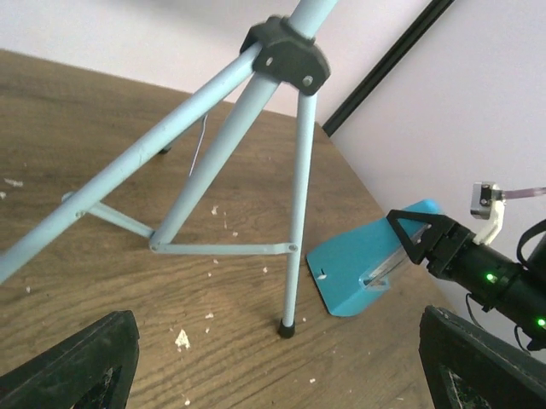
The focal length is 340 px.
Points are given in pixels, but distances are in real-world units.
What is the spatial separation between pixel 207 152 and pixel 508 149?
0.69 metres

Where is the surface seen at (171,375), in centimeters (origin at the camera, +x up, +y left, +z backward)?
(-15.9, 9.9, -31.3)

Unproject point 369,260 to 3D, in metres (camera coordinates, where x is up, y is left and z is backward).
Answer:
(-0.074, -0.131, -0.468)

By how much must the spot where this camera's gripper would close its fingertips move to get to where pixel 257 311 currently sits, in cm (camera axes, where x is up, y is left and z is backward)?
(-9.5, 2.5, -32.2)

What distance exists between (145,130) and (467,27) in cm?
73.0

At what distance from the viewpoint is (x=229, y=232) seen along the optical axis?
1.564 feet

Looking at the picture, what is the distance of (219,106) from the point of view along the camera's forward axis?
2.267 feet

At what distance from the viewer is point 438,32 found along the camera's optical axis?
0.79 meters

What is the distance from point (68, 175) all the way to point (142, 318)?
0.19 m

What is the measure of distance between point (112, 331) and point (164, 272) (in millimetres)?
311

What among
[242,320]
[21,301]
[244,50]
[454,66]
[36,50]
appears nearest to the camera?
[244,50]

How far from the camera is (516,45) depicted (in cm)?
68.1

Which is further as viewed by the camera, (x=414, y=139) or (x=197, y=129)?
(x=414, y=139)

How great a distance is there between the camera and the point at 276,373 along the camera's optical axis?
0.38m

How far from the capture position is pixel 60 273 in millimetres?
312

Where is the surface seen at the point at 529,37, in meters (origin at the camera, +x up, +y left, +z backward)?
(0.342, -0.510, -0.668)

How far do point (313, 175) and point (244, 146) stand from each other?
17.4cm

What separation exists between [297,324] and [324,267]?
10.5 centimetres

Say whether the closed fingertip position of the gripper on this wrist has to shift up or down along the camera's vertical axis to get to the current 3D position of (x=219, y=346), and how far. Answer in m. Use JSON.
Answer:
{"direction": "down", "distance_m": 0.115}

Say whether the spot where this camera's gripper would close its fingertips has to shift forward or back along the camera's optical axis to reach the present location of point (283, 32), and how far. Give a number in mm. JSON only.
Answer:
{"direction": "forward", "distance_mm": 106}

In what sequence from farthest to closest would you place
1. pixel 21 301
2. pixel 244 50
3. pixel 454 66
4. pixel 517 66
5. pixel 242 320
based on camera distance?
pixel 454 66 > pixel 517 66 > pixel 242 320 > pixel 21 301 > pixel 244 50

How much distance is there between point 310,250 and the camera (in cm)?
55.8

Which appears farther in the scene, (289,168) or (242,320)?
(289,168)

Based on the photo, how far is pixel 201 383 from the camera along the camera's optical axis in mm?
323

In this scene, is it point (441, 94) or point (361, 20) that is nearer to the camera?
point (361, 20)

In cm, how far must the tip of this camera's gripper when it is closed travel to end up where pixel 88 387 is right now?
4.8

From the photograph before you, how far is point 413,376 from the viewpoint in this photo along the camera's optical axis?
20.09 inches
